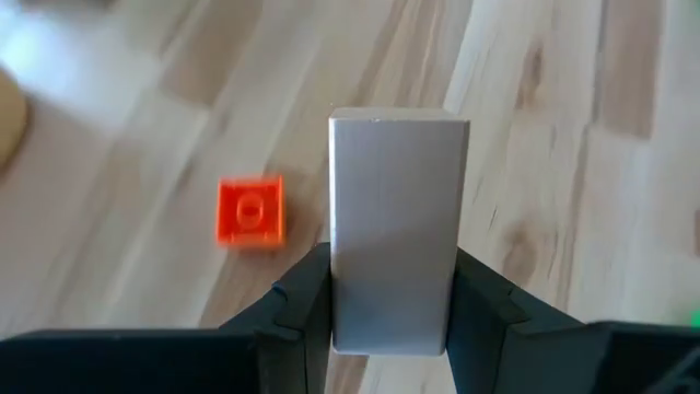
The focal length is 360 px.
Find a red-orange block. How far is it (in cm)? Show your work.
Location: (251, 210)
Endpoints: (250, 177), (250, 248)
Size in the image = 248 − 177 = 71 px
Real size ≈ 3.6 cm
Depth = focal length × real size / size in the image = 360 × 3.6 / 71 = 18.3 cm
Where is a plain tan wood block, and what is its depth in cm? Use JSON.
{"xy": [399, 223], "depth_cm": 8.1}
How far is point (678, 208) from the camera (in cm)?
20.8
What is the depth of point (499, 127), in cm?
21.8
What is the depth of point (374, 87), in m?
0.22
